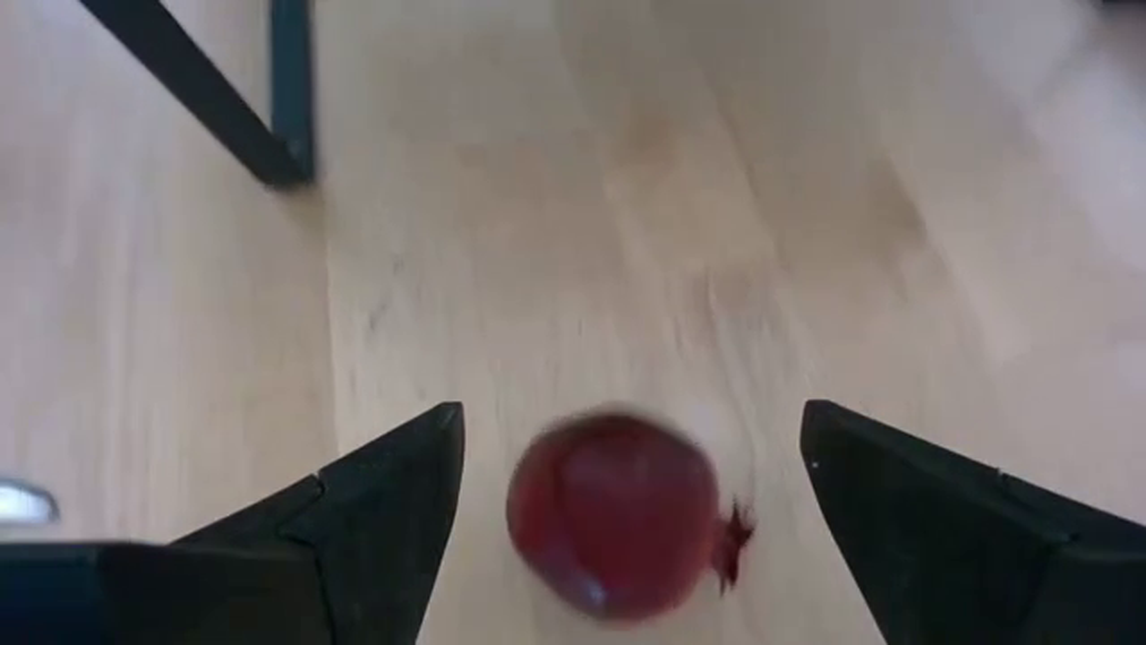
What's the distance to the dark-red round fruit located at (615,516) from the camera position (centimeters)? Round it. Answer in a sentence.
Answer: The z-distance from the camera to the dark-red round fruit located at (615,516) is 12 centimeters.
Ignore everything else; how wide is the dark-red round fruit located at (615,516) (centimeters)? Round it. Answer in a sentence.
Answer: Measured across, the dark-red round fruit located at (615,516) comes to 5 centimeters.
